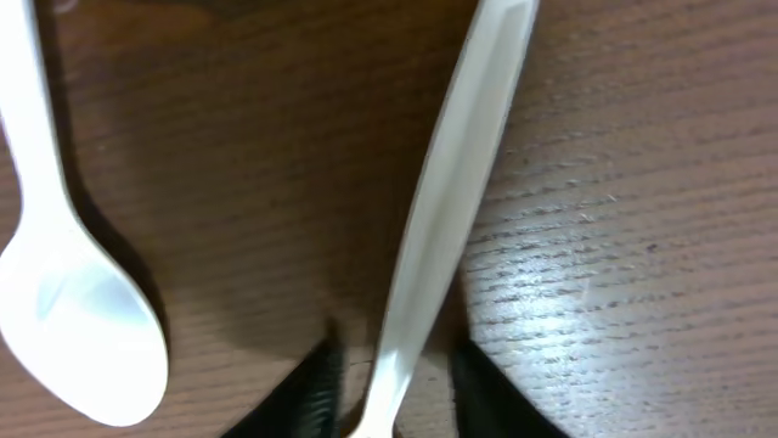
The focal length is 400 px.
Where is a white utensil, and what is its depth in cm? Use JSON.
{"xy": [456, 183], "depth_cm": 7.6}
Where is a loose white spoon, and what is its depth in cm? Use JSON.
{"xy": [73, 329], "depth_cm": 9.3}
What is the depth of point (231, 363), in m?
0.098
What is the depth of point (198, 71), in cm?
7.0
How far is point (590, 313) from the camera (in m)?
0.088
